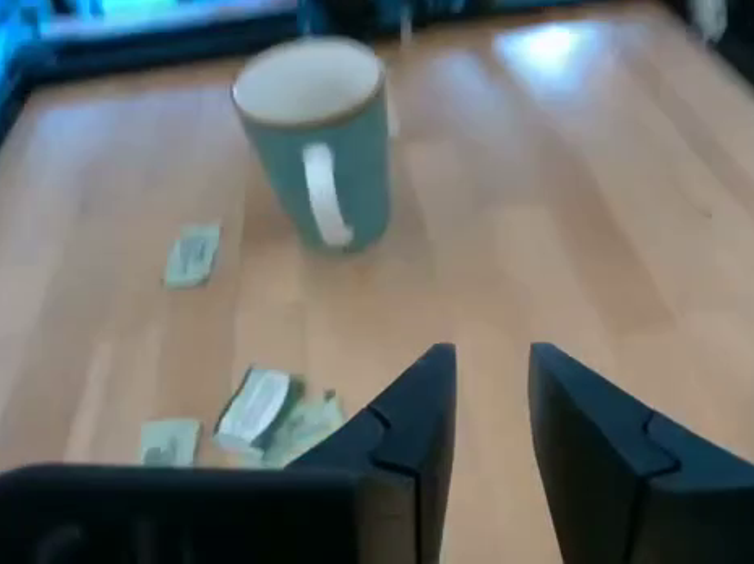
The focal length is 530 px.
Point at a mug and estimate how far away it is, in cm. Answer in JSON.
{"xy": [308, 99], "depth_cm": 30.9}
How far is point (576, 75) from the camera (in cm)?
52.7
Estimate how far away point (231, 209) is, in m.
0.428
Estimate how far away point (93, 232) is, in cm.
42.2
